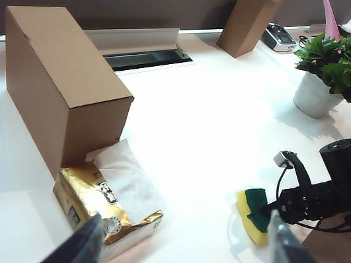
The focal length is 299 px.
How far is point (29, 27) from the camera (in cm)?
44.8
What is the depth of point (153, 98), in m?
0.73
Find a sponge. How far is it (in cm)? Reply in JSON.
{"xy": [252, 216], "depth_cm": 56.2}
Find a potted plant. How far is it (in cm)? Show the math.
Position in the image: (342, 72)
Edge pixels: (332, 38), (348, 102)
Size in pixels = √((348 − 332)² + (102 − 38)²) = 66 px
True size ≈ 20.2 cm
Depth = focal length × true size ÷ size in pixels = 299 × 20.2 ÷ 66 = 91.5 cm
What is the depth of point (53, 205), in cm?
44.7
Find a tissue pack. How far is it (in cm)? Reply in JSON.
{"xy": [103, 207], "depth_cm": 41.0}
